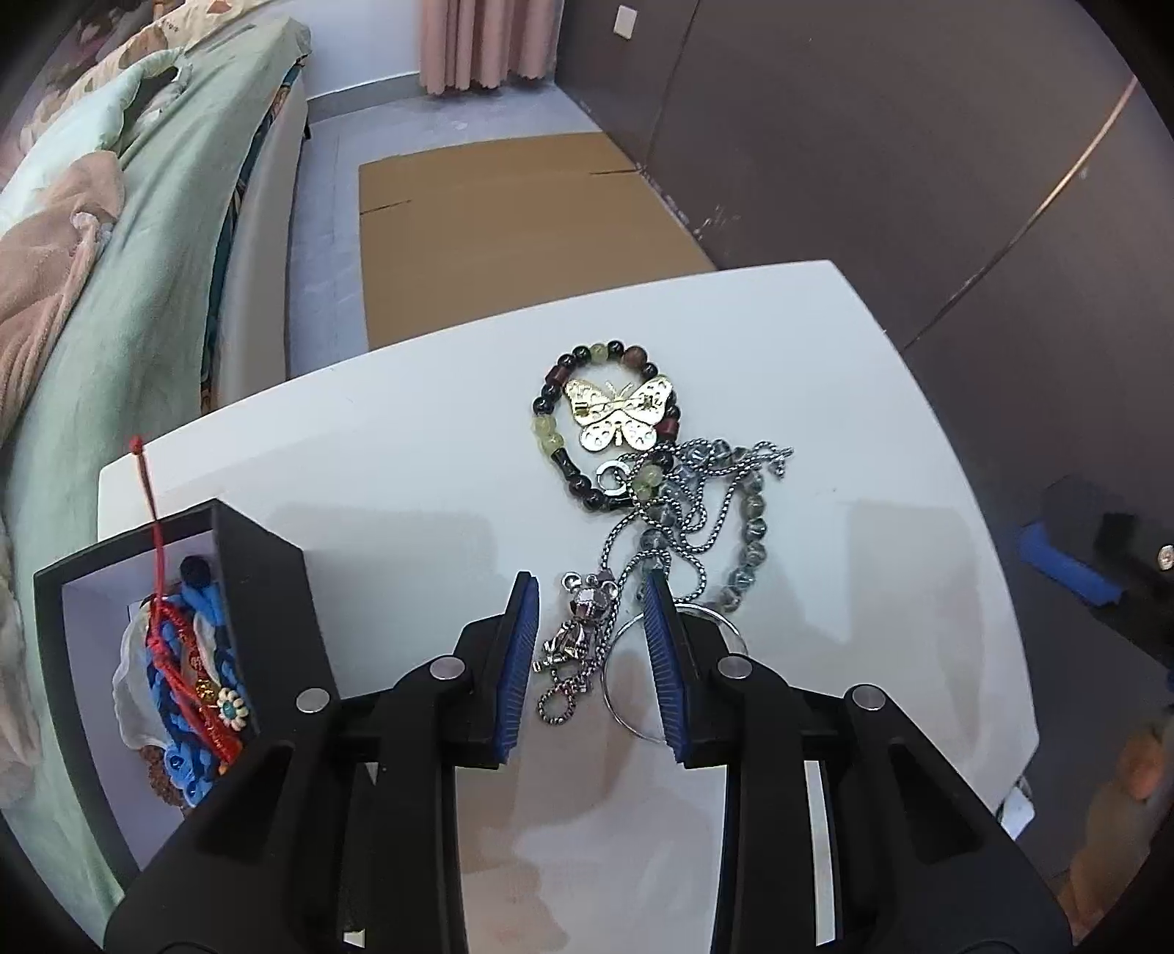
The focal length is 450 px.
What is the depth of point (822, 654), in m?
0.157
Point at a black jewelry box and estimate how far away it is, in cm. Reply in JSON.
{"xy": [287, 647], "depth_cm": 10.0}
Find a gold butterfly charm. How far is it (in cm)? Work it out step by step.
Pixel: (605, 415)
Edges: (574, 417), (664, 412)
Size in the image = √((664 - 574)² + (417 - 412)²) = 90 px
True size ≈ 3.6 cm
Distance = focal length × true size / size in the image = 450 × 3.6 / 90 = 18.0 cm
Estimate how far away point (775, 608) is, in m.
0.161
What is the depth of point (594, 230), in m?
0.856
